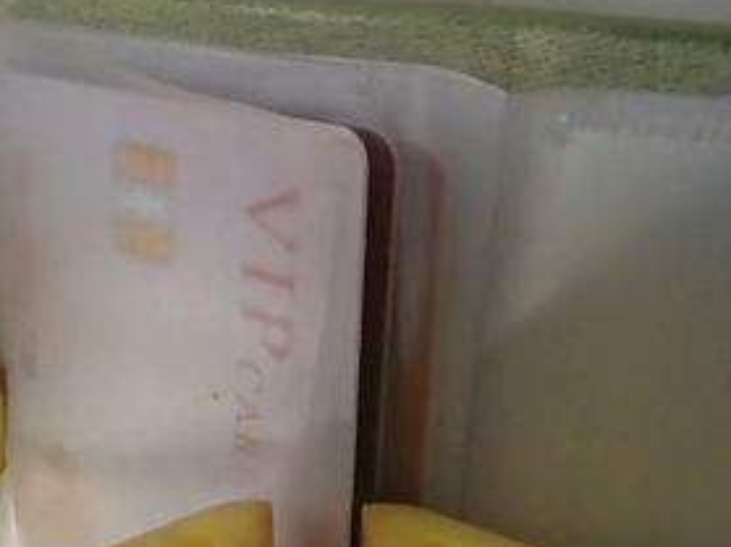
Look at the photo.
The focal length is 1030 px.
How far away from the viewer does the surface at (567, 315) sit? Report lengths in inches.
3.5
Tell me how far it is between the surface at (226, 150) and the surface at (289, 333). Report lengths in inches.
0.8
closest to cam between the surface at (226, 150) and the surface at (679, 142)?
surface at (679, 142)
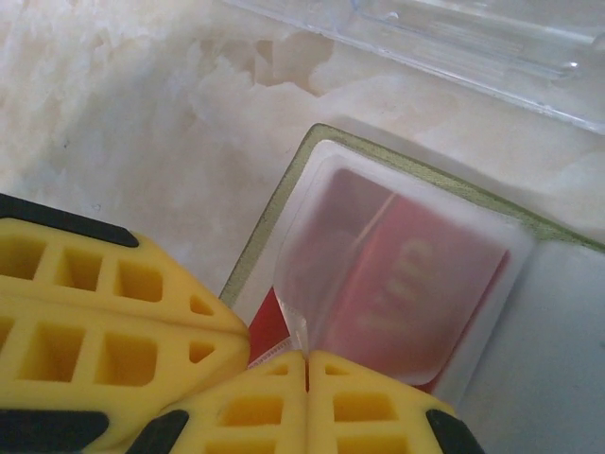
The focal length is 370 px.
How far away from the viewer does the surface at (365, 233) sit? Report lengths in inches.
4.7
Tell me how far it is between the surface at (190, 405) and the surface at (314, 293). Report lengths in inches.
2.6
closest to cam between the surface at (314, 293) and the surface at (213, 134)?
surface at (314, 293)
